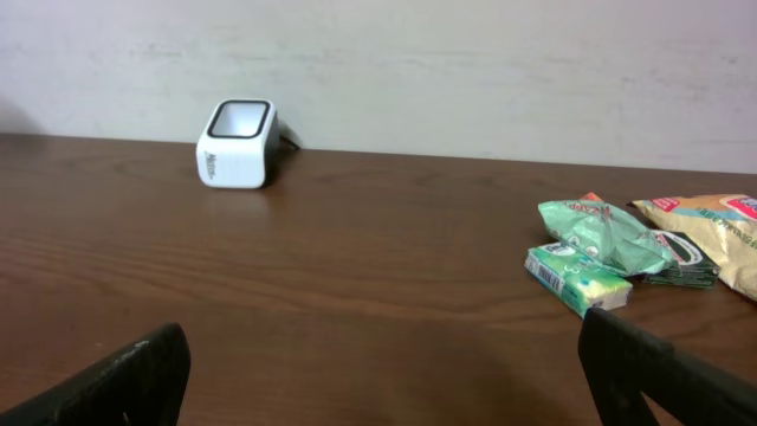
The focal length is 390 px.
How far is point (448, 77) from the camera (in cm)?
54.9
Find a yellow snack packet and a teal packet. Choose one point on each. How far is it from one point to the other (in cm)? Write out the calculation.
Yellow snack packet: pixel (716, 218), depth ≈ 38.4 cm
Teal packet: pixel (584, 223), depth ≈ 34.9 cm
Offset in the image plane ≈ 15.3 cm
Depth offset = 38.4 - 34.9 = 3.5 cm
Distance = sqrt(offset in the image plane^2 + depth offset^2) = sqrt(15.3^2 + 3.5^2) = 15.7 cm
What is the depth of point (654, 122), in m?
0.550
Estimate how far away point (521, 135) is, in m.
0.581
